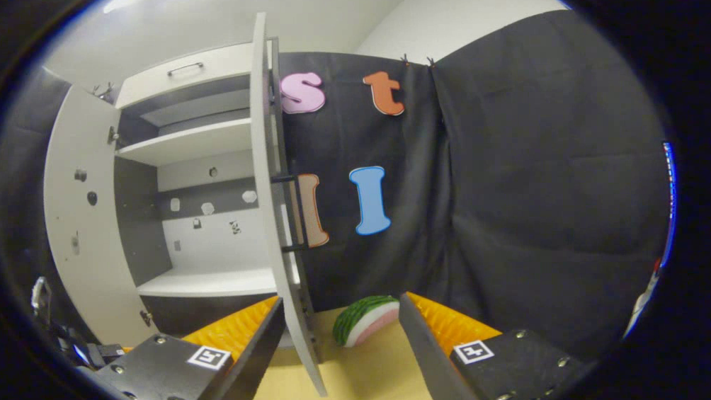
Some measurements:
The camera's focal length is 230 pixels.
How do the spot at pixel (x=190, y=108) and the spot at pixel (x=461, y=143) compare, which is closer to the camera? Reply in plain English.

The spot at pixel (x=190, y=108) is closer.

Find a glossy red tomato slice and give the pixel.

The camera can't see the glossy red tomato slice from here.

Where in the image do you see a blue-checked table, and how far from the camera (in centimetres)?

There isn't a blue-checked table in this view.

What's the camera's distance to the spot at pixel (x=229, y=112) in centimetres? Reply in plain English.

Depth: 68.0 cm.

